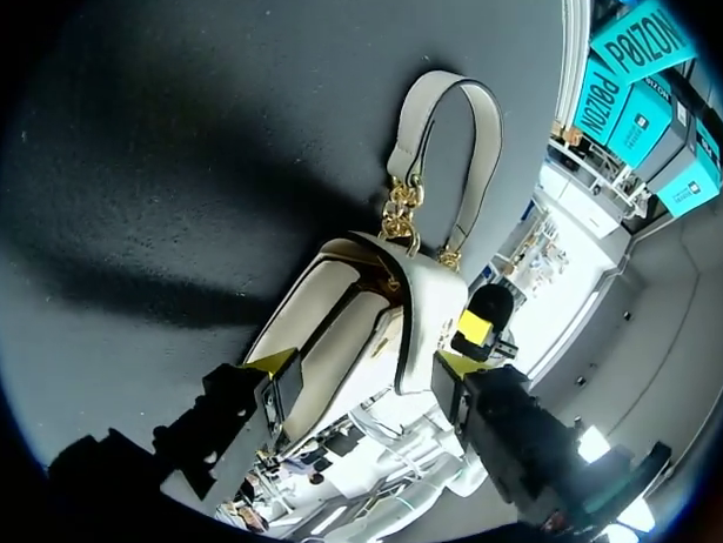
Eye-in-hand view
In the real scene, pixel 369,457 and pixel 213,161 are separated by 5283 millimetres, point to point.
The distance from pixel 486,80 to pixel 302,272 is 158 millimetres.
The picture puts pixel 195,279 at a depth of 79 millimetres.
The distance from the camera to pixel 302,272 is 121 millimetres.
The estimated depth of pixel 213,161 from the camera is 57 millimetres.
For pixel 486,80 versus pixel 528,252, the deeper object is pixel 528,252.
The vector from pixel 195,279 to pixel 188,249 has a length of 14 millimetres.
Depth-wise, pixel 369,457 exceeds pixel 188,249 by 3788 millimetres.
